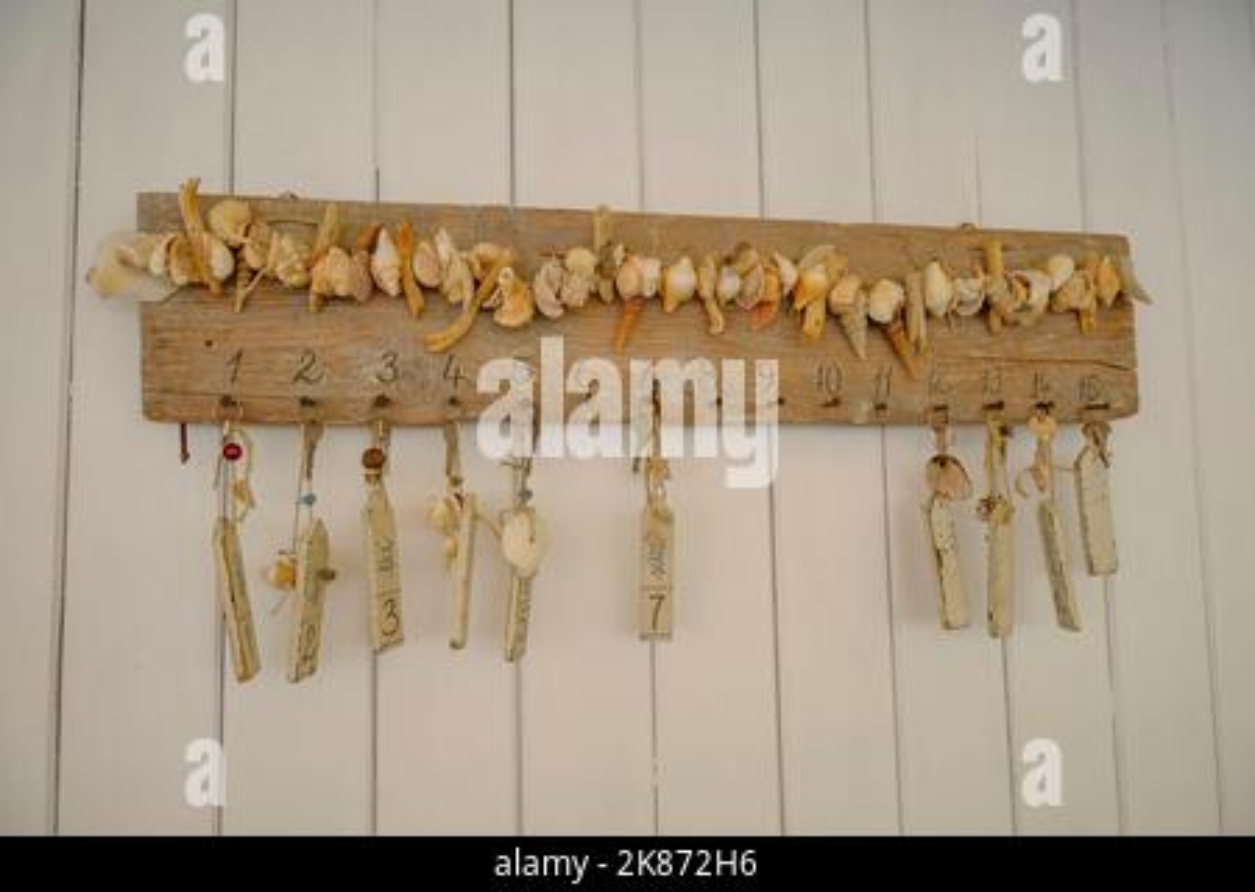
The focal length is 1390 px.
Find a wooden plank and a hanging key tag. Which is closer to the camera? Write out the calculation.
Wooden plank: pixel (810, 372), depth: about 122.9 cm
Hanging key tag: pixel (232, 550), depth: about 111.7 cm
Compare the depths: 111.7 < 122.9
Closer to the camera: hanging key tag
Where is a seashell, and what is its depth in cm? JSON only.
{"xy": [126, 268], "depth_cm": 113.4}
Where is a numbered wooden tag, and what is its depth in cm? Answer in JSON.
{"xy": [999, 533], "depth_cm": 122.2}
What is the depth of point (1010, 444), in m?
1.297
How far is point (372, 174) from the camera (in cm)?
123.3
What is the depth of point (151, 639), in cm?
116.5
